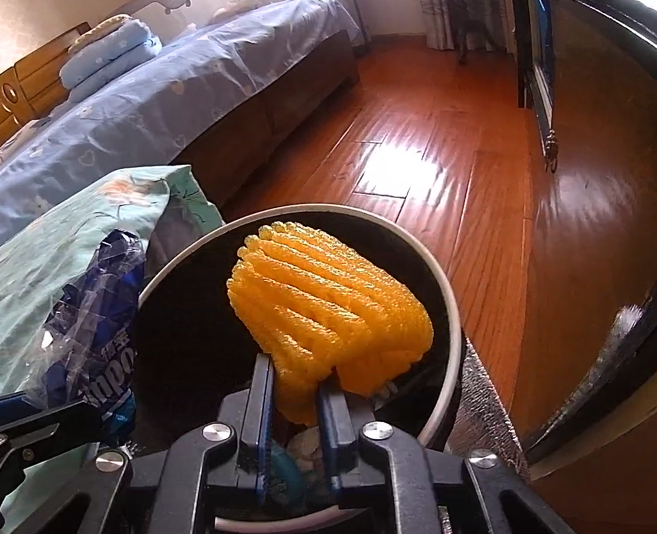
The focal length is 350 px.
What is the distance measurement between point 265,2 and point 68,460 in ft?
6.697

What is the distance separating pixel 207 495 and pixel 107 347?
99 mm

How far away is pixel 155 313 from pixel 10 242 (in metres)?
0.354

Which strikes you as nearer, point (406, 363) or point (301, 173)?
point (406, 363)

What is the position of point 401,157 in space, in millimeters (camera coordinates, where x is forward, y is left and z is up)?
(1096, -244, 358)

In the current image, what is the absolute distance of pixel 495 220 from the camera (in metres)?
0.819

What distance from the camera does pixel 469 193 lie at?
0.910 meters

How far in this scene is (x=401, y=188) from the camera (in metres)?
0.989

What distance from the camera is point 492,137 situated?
3.528ft

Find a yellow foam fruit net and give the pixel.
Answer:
[332, 317]

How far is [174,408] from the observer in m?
0.210

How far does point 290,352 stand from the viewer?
0.104m

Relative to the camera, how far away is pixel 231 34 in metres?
0.914

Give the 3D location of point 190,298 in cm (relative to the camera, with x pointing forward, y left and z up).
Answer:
(23.9, 9.9, -2.3)

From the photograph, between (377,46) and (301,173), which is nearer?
(301,173)

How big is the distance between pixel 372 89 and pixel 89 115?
51.54 inches

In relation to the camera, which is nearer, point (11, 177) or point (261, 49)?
point (11, 177)

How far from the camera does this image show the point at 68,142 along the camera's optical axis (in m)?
0.557
